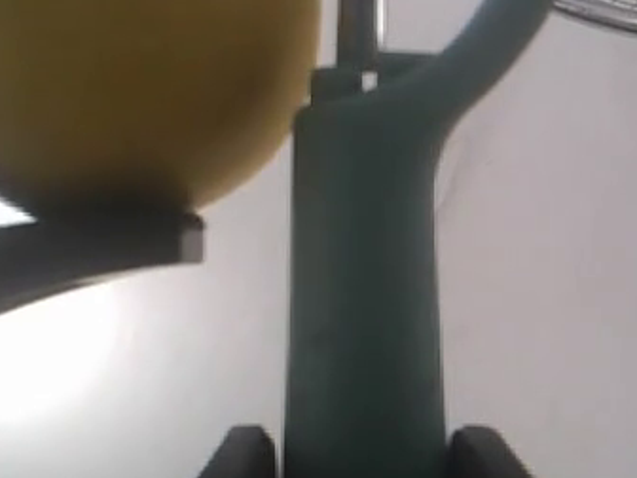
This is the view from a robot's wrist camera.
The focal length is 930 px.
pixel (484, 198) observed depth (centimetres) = 34.5
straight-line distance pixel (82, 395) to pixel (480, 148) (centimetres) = 22.5
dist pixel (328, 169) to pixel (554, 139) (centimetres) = 24.6
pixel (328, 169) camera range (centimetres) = 10.6
